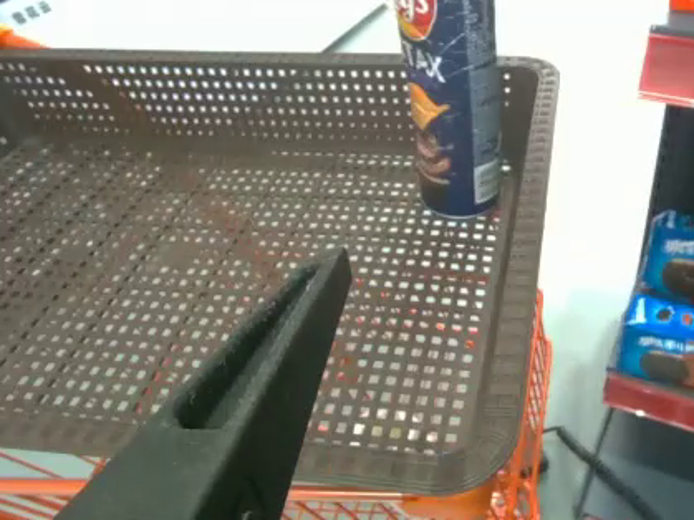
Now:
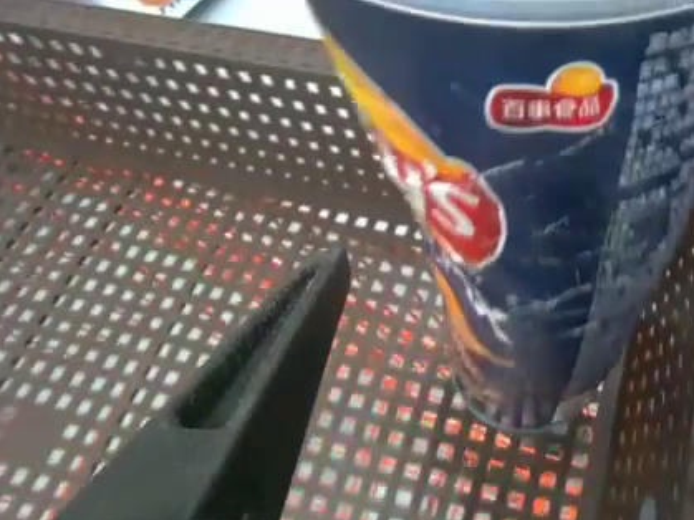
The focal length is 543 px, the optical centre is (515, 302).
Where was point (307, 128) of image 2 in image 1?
[324, 100]
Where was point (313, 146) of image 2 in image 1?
[326, 112]
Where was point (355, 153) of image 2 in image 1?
[350, 113]
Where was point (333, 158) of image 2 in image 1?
[338, 118]
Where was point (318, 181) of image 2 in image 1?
[327, 136]
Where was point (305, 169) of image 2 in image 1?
[320, 129]
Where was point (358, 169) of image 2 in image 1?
[352, 124]
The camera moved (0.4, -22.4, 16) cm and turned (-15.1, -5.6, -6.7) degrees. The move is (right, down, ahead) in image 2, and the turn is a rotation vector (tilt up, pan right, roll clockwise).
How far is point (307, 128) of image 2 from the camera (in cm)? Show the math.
In image 1: (324, 100)
Lens distortion: small
With the camera's turn undone = (324, 100) rotated by (15.1, 5.6, 6.7) degrees = (394, -98)
Shift in y = -98 - 128 = -226 px
Pixels from centre = -98 - 302 = -400 px
Depth = (focal length · move down - pixels from centre · move ahead) / shift = (543 · (-22.4) - (-400) · 16) / (-226) = (-12163.2 - (-6400)) / (-226) = -5763.2 / (-226) = 25.5 cm
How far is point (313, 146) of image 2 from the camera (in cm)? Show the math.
In image 1: (326, 112)
Lens distortion: small
With the camera's turn undone = (326, 112) rotated by (15.1, 5.6, 6.7) degrees = (396, -82)
Shift in y = -82 - 146 = -228 px
Pixels from centre = -82 - 302 = -384 px
Depth = (focal length · move down - pixels from centre · move ahead) / shift = (543 · (-22.4) - (-384) · 16) / (-228) = (-12163.2 - (-6144)) / (-228) = -6019.2 / (-228) = 26.4 cm
